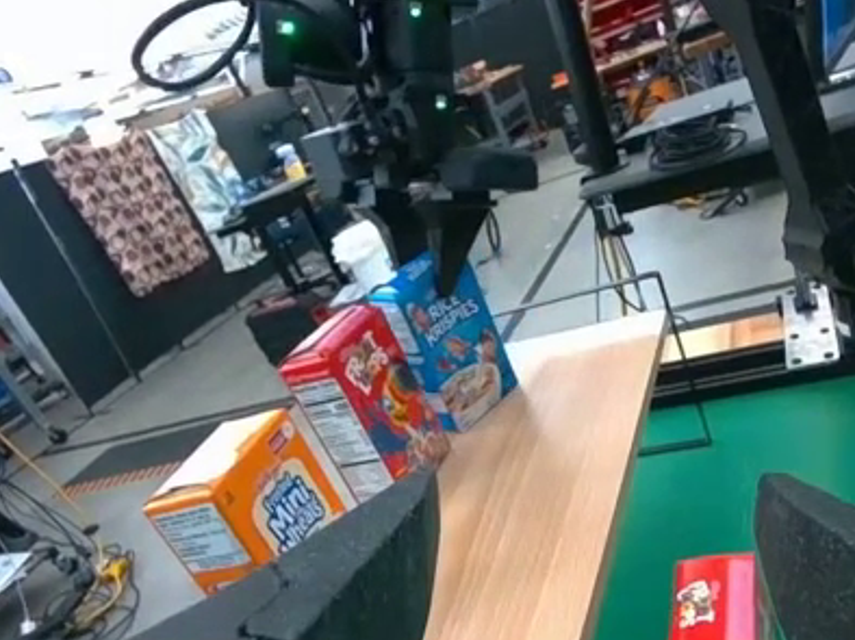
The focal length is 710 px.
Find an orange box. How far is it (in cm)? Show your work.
Location: (241, 502)
Opposite edges: (167, 543), (311, 450)
Size in pixels = sqrt((311 - 167)**2 + (543 - 450)**2) = 171 px
Physical size ~ 8.1 cm
Depth = focal length * physical size / size in pixels = 710 * 8.1 / 171 = 33.6 cm
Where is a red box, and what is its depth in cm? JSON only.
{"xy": [348, 376], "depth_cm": 43.9}
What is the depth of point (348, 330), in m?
0.451
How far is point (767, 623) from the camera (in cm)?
35.0
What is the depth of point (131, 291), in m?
5.191
